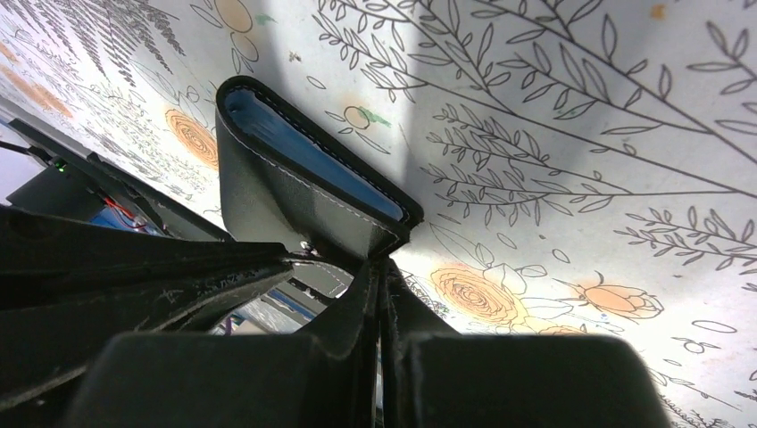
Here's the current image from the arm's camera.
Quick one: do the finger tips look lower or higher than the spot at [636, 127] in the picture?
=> Lower
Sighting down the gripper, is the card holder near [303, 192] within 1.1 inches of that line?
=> No
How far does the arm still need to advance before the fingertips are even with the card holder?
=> Approximately 0.2 inches
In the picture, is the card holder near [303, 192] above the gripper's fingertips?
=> Yes
